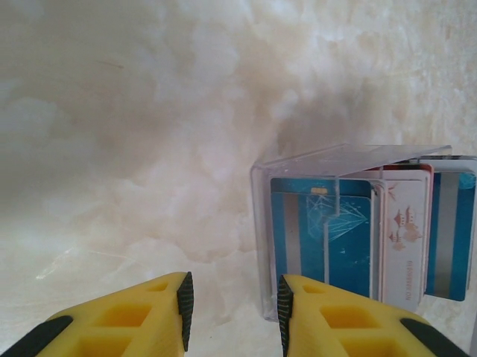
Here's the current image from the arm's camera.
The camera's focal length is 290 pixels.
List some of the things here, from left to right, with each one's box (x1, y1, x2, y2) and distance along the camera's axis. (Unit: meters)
1. clear plastic box: [251, 144, 452, 321]; 0.176 m
2. blue plastic card: [271, 178, 372, 296]; 0.161 m
3. blue plastic card: [426, 173, 476, 301]; 0.179 m

